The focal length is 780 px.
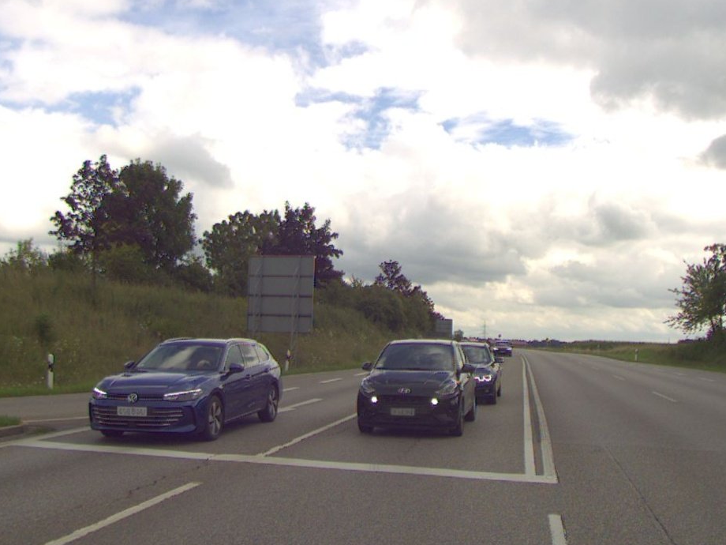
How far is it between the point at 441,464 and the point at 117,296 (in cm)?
2887

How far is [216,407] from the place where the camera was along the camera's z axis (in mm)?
11466

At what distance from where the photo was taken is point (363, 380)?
40.1 ft

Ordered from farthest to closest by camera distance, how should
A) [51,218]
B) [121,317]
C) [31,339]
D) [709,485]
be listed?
1. [51,218]
2. [121,317]
3. [31,339]
4. [709,485]

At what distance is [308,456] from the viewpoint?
30.6 ft

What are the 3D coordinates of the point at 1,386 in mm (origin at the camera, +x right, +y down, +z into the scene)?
(-9594, 2898, 19812)

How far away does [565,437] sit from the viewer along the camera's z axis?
1140 centimetres

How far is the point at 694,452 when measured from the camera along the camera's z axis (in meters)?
10.4

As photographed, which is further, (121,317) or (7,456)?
(121,317)

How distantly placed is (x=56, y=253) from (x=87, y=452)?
116ft

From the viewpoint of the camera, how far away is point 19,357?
2505 centimetres

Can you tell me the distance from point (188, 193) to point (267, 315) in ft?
44.2

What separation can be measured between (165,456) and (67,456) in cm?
115

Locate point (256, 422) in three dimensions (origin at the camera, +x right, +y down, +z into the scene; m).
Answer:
(-1.80, 2.40, 12.74)

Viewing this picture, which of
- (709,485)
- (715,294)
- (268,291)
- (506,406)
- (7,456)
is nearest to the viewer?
(709,485)

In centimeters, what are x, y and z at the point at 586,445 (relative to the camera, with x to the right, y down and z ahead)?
(301, 227, 1067)

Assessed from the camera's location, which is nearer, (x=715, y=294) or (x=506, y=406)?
(x=506, y=406)

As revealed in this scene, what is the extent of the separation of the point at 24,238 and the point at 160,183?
11534 millimetres

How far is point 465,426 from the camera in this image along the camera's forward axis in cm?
1274

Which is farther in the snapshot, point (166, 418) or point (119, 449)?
point (166, 418)

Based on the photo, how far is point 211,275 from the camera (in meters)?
54.2

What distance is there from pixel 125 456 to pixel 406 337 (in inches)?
2684

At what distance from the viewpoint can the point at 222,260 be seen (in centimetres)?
5932
